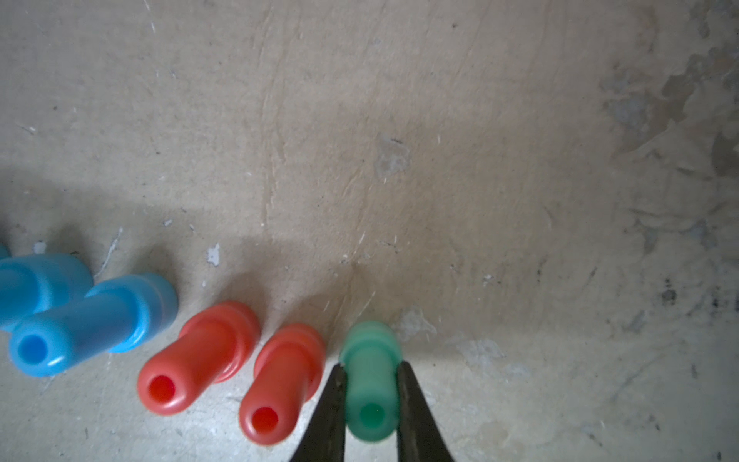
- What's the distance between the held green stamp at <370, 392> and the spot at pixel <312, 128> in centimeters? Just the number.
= 10
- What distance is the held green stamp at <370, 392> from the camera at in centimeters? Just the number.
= 8
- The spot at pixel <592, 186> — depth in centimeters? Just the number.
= 12
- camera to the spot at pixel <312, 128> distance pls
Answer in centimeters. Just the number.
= 11
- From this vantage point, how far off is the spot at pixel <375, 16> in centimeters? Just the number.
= 11
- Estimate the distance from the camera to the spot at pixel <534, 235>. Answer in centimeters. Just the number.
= 12
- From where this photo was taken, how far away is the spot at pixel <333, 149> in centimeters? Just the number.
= 11
